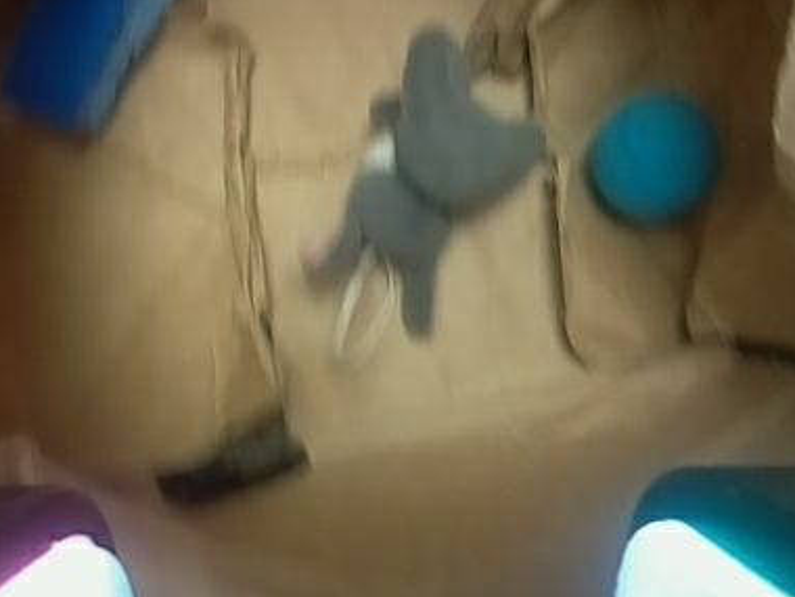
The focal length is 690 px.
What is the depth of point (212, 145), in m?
0.233
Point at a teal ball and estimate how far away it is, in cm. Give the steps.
Location: (653, 156)
Opposite edges: (652, 95), (652, 225)
Apparent span = 225 − 95 = 130 px
Actual span ≈ 4.2 cm
Distance from the camera = focal length × actual span ÷ apparent span = 690 × 4.2 ÷ 130 = 22.3 cm
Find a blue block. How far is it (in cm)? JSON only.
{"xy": [93, 11], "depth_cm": 20.1}
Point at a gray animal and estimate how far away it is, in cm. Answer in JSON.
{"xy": [429, 179], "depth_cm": 20.4}
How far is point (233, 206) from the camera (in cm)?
23.3
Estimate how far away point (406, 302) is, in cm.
23.7
